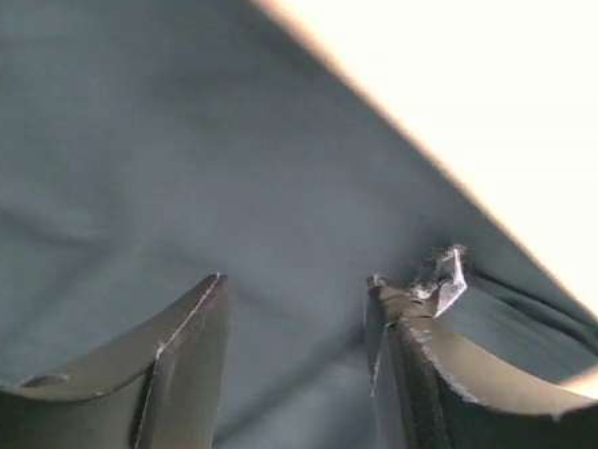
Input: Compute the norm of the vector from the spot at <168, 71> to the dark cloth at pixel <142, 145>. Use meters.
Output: About 0.031 meters
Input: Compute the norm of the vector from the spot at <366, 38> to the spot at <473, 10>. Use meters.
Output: About 0.035 meters
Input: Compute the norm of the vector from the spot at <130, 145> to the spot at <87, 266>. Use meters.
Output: About 0.067 meters
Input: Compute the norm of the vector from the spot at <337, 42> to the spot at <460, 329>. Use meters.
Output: About 0.148 meters
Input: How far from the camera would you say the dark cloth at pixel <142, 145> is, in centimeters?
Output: About 19.5 centimeters
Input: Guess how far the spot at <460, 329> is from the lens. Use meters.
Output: About 0.248 meters
